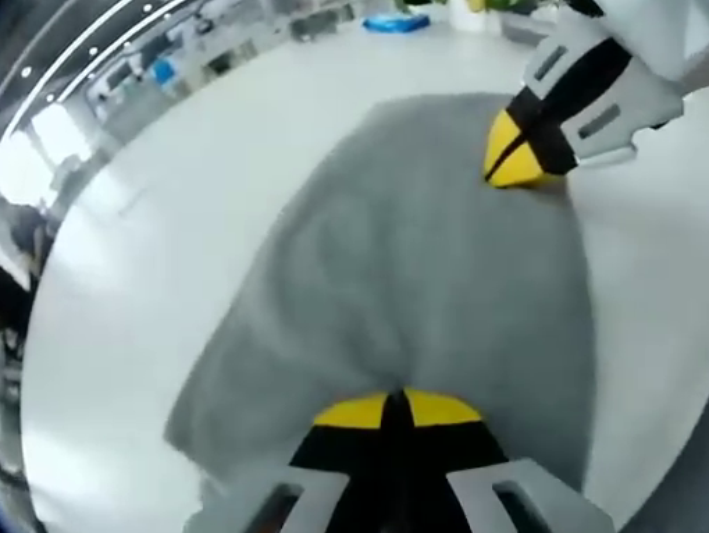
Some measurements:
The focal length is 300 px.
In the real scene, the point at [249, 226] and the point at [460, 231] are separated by 163 mm, point to point.
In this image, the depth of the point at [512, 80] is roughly 275 mm.
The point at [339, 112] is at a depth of 309 mm.
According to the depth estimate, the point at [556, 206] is 153 mm from the camera.
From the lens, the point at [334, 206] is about 193 mm away.
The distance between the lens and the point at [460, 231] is 158 mm.
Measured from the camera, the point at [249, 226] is 230 mm away.
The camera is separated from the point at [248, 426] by 130 mm.
